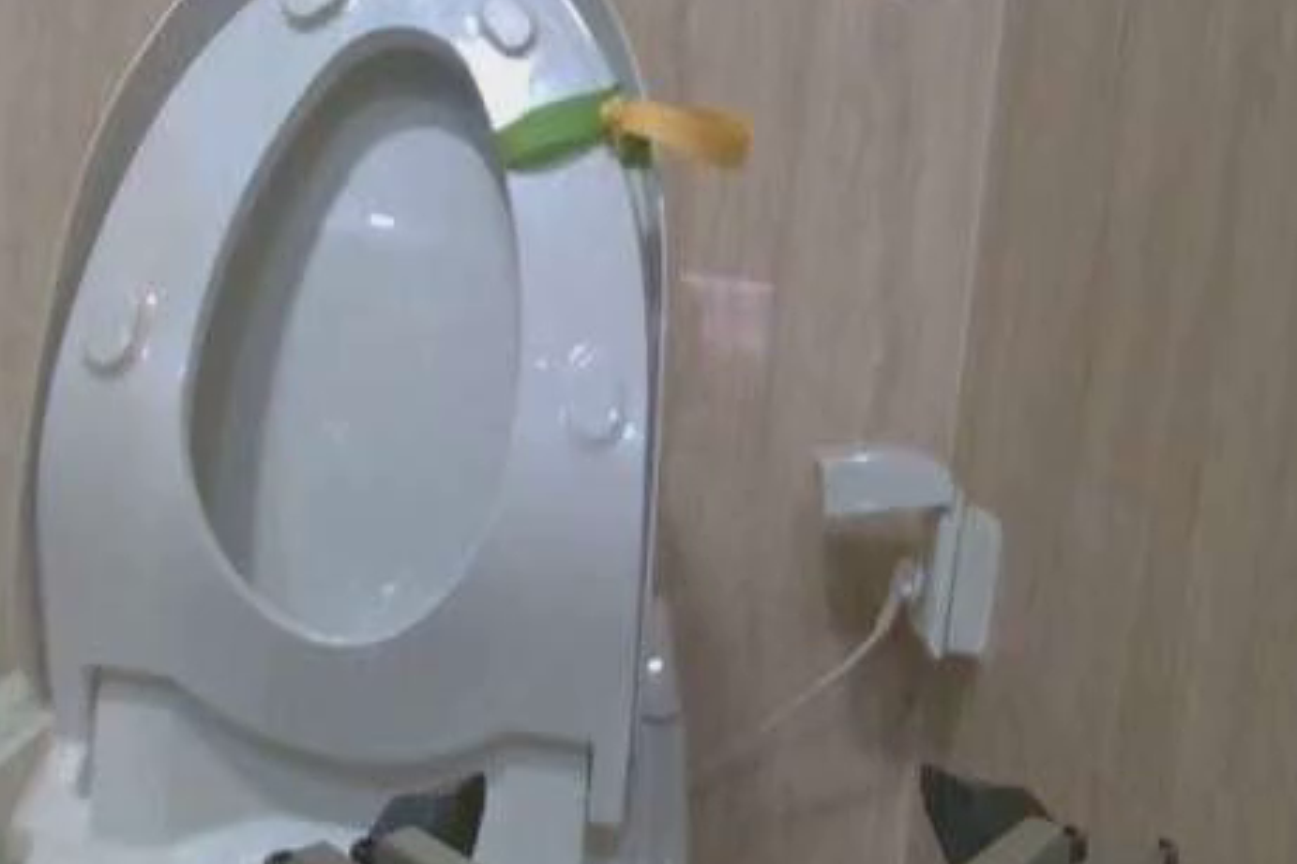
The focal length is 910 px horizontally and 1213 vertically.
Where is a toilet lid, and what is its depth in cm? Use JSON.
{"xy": [347, 513], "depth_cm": 61.3}
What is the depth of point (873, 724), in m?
0.921
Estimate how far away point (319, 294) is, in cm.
63.1
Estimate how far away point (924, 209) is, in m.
0.902
